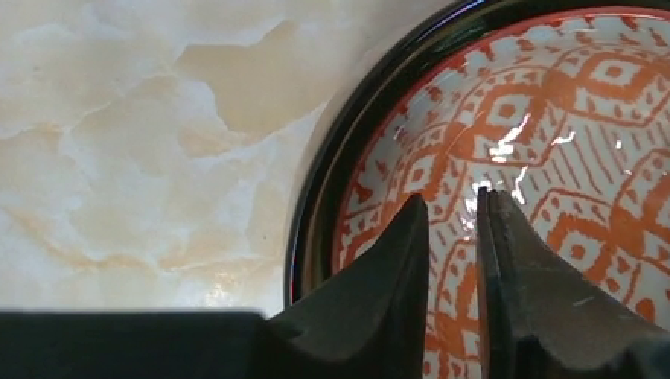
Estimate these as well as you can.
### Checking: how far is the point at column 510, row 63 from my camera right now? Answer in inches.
5.2 in

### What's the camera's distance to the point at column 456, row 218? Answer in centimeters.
14.9 cm

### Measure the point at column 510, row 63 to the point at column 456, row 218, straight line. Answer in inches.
1.5 in

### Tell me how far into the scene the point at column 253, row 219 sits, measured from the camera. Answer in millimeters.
194 mm

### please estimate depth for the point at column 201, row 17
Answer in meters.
0.175 m

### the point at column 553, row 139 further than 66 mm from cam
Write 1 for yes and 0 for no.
1

